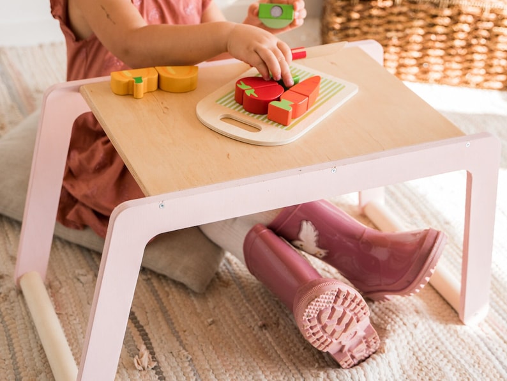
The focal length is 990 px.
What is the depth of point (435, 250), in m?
1.12
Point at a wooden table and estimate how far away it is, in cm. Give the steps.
Pixel: (253, 176)
Endpoints: (27, 203), (499, 149)
Size in pixels = sqrt((499 - 27)^2 + (203 - 149)^2) = 475 px
Actual size: about 49.0 cm
Distance = focal length * actual size / size in pixels = 990 * 49.0 / 475 = 102.1 cm
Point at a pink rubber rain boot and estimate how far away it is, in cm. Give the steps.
Pixel: (362, 248)
Endpoints: (275, 218), (432, 273)
Size in pixels = sqrt((432 - 275)^2 + (273 - 218)^2) = 166 px
Actual size: about 19.8 cm
Distance = focal length * actual size / size in pixels = 990 * 19.8 / 166 = 118.1 cm
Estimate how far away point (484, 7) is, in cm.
167.1
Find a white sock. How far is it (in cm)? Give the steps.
Pixel: (236, 231)
Endpoints: (212, 240), (281, 209)
Size in pixels = sqrt((281 - 212)^2 + (240 - 209)^2) = 76 px
Actual size: about 9.3 cm
Distance = focal length * actual size / size in pixels = 990 * 9.3 / 76 = 121.1 cm
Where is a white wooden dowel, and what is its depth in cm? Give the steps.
Pixel: (440, 270)
Endpoints: (369, 202), (458, 310)
Size in pixels = sqrt((458 - 369)^2 + (310 - 202)^2) = 140 px
Actual size: about 18.1 cm
Distance = focal length * actual size / size in pixels = 990 * 18.1 / 140 = 128.0 cm
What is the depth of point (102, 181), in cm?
123.4
